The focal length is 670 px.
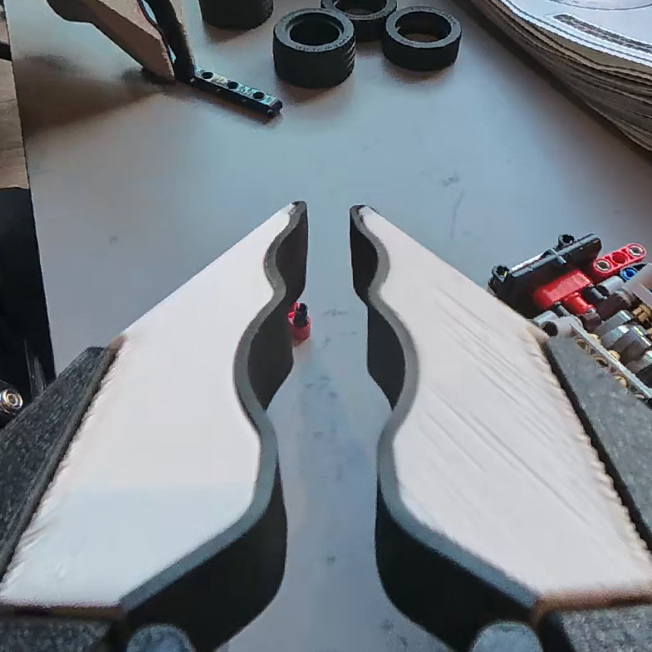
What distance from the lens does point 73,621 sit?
65mm

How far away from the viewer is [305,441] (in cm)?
23.5

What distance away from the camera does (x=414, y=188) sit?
30.4 centimetres

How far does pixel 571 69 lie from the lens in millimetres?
330

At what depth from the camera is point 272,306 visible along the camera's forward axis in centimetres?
10.4
